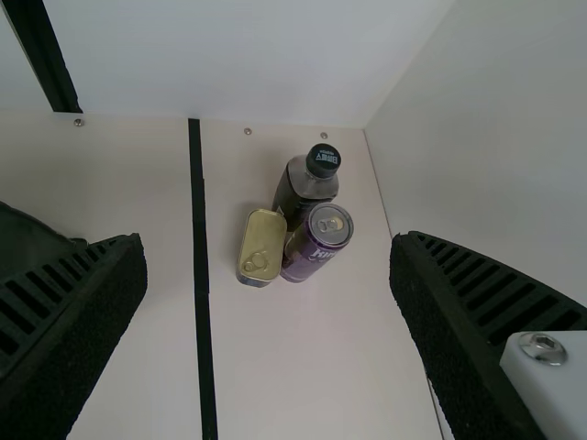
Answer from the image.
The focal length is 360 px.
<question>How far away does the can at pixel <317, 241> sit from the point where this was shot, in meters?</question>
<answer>about 0.40 m</answer>
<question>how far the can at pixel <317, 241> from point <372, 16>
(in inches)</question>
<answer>about 12 in</answer>
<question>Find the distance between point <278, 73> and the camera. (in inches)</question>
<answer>about 21 in</answer>
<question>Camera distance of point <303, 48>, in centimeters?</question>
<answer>about 50 cm</answer>
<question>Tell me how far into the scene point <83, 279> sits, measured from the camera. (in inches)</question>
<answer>about 3 in</answer>
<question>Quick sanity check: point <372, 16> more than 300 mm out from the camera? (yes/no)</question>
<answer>yes</answer>
